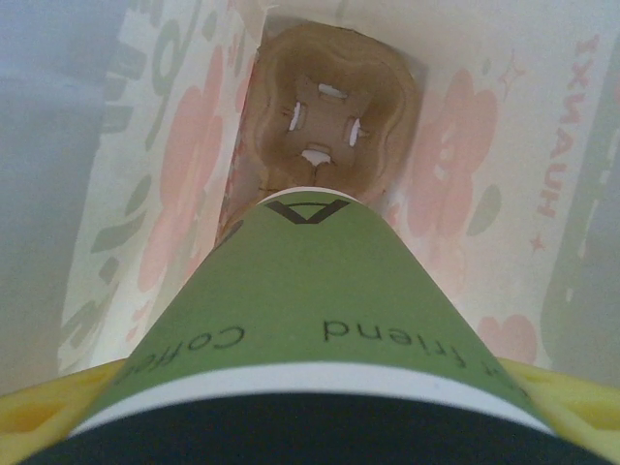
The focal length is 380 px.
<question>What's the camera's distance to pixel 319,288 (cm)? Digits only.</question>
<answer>7.2</answer>
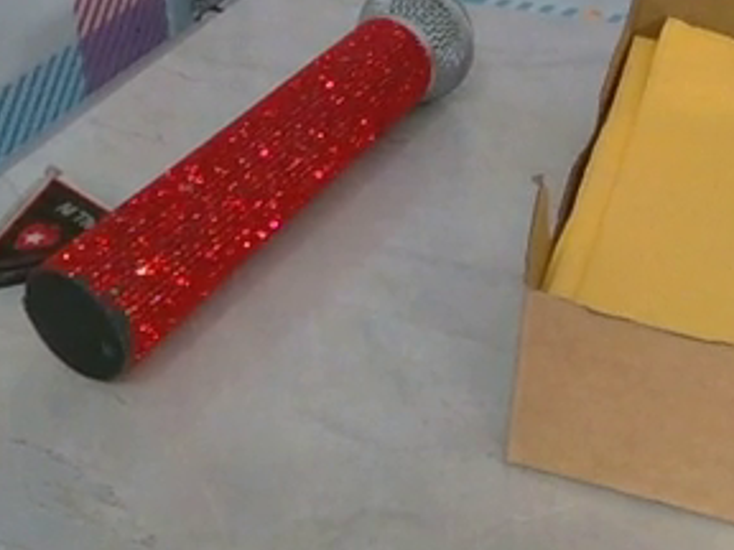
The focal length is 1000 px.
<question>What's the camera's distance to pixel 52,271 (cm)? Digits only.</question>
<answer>26.9</answer>
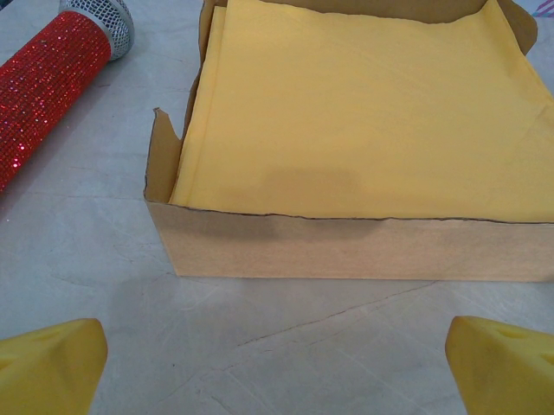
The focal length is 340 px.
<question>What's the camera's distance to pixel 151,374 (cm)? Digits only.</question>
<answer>13.4</answer>
